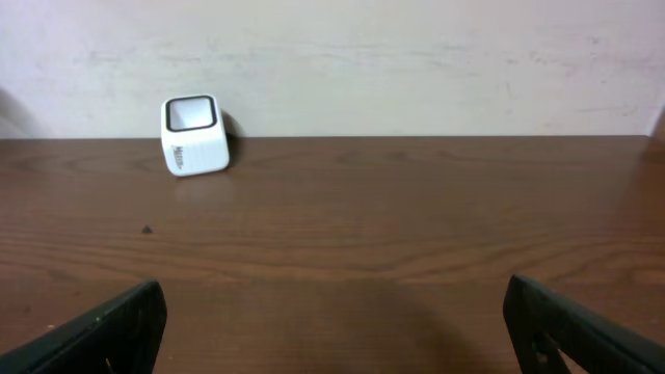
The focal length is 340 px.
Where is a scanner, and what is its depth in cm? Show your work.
Location: (194, 135)
Edges: (161, 139), (225, 131)
Apparent size = sqrt((225 - 161)^2 + (139 - 131)^2) = 64 px
True size: about 8.7 cm
Distance = focal length * true size / apparent size = 340 * 8.7 / 64 = 46.2 cm
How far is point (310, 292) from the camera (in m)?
0.305
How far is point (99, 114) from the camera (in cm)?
60.5
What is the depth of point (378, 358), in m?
0.250
